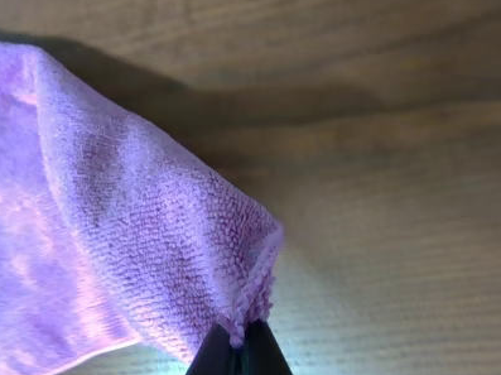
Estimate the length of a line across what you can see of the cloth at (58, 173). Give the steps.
True size ≈ 16.5 cm
Endpoints: (58, 63), (58, 371)
Size in the image = 371 - 63 = 308 px
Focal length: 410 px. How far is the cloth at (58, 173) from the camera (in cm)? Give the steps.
Depth = focal length * true size / size in the image = 410 * 16.5 / 308 = 22.0 cm
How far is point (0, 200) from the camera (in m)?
0.228
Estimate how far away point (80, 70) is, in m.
0.232
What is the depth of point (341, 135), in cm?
19.4
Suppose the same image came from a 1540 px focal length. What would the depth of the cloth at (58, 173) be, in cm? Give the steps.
Depth = focal length * true size / size in the image = 1540 * 16.5 / 308 = 82.5 cm
